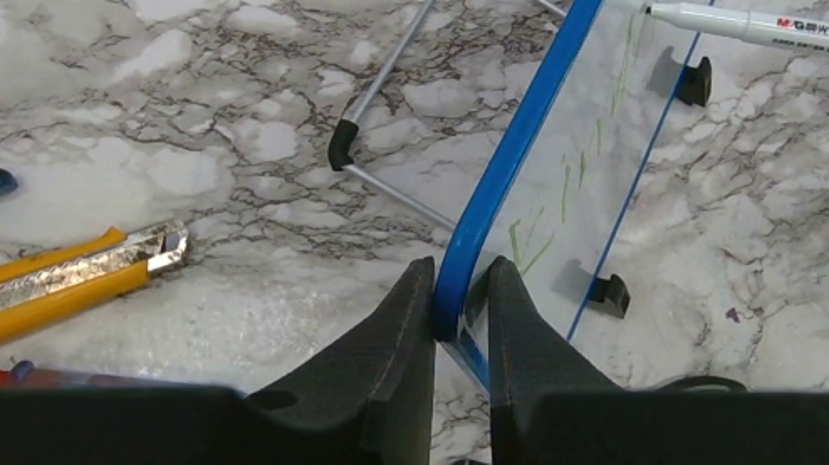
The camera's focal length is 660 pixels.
Input: lateral delta fingertips to the yellow utility knife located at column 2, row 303
Use cm. No need to be exact. Use signs: + is right.
Output: -20
Input: Which way to the white marker from the tool tip, left or right?
Output: right
Input: How far ahead of the fingertips, along the gripper's axis, is the white marker? Use cm. No need to be exact.
Output: 8
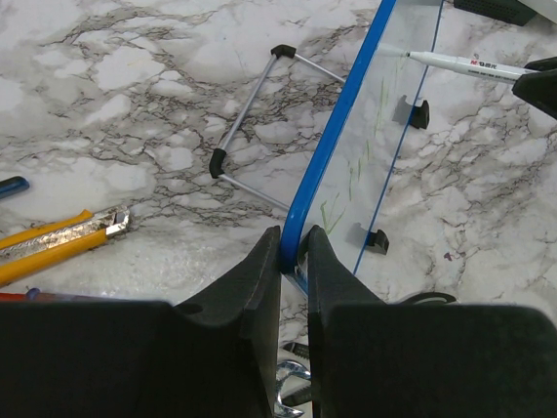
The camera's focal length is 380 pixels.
Input: lateral delta fingertips to the white marker
Use cm. No need to be exact. Use signs: + is right.
Output: +10
Input: Which way to the yellow utility knife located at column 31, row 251 from the tool tip, left or right?
Output: left
Input: How far ahead of the fingertips, along the gripper's axis, is the yellow utility knife? Use cm. No need to be exact.
Output: 6
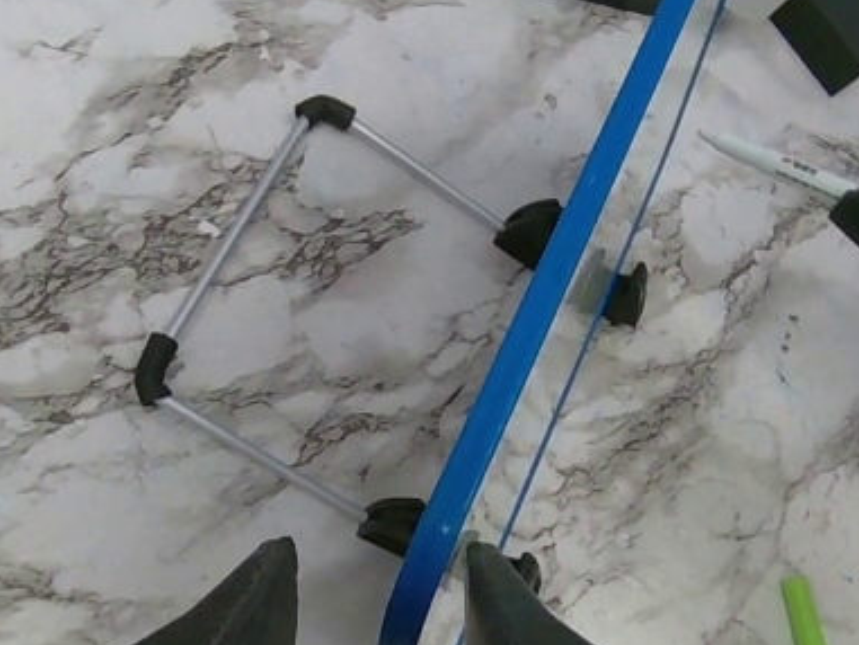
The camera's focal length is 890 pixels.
Input: lateral delta fingertips to the white marker
Use cm. No need to be exact. Positive means right.
Output: +17
Input: How far ahead of the fingertips, along the gripper's axis, is the white marker? Use cm. No need to be exact.
Output: 22
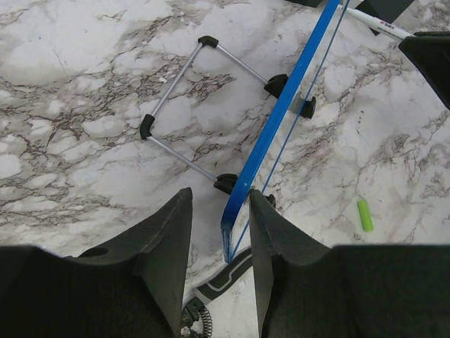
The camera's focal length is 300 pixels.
Input: lateral delta fingertips to the white marker
Use cm. No need to be exact. Positive means right.
Output: +15
Input: How far ahead of the fingertips, along the gripper's axis, is the white marker? Use cm. No need to be exact.
Output: 20
